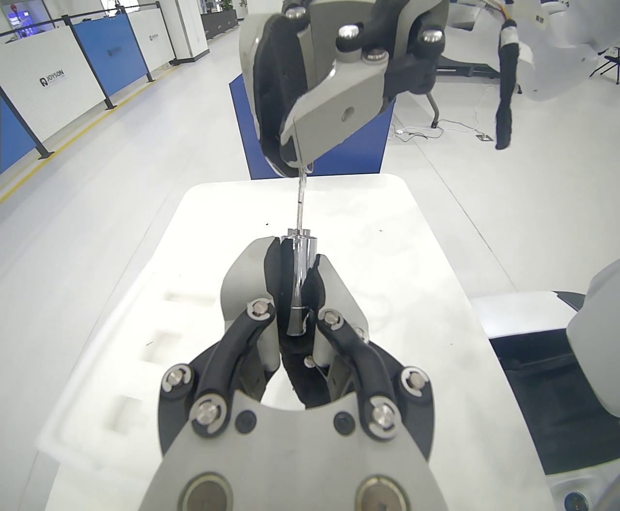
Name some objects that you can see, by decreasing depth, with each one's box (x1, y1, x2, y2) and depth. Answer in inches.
1. white barrier panel: [128, 9, 174, 71], 149.5 in
2. blue barrier panel: [75, 14, 147, 96], 123.5 in
3. blue barrier panel: [230, 75, 393, 179], 25.0 in
4. white foam tray: [38, 264, 223, 488], 10.4 in

